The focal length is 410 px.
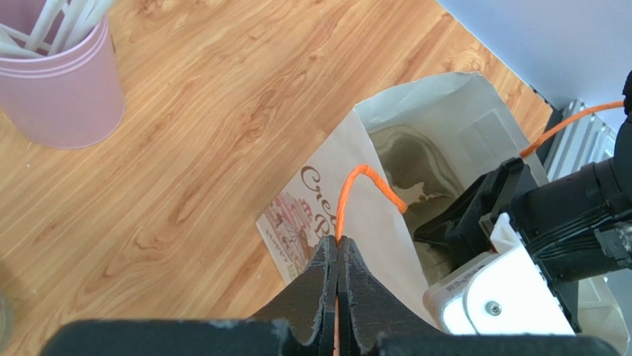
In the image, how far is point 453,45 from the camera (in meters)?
0.667

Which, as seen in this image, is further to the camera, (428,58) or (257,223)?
(428,58)

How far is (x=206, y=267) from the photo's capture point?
43.5 centimetres

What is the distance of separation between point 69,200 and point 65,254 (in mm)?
55

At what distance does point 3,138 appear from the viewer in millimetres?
414

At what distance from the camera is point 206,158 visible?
473 mm

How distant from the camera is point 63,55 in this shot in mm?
305

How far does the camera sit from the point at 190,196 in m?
0.454

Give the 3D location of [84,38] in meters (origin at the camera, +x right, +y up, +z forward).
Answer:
(-0.180, 0.108, 0.329)

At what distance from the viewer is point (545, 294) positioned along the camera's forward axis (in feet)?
0.502

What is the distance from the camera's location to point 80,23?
0.313m

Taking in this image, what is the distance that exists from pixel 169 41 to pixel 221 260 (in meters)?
0.271

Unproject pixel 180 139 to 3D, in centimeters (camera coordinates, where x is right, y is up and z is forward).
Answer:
(-15.3, 4.4, 47.1)

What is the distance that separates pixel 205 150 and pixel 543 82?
630 millimetres

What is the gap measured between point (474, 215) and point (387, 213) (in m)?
0.051

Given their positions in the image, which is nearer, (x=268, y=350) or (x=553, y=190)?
(x=268, y=350)

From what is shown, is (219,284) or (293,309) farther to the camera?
(219,284)

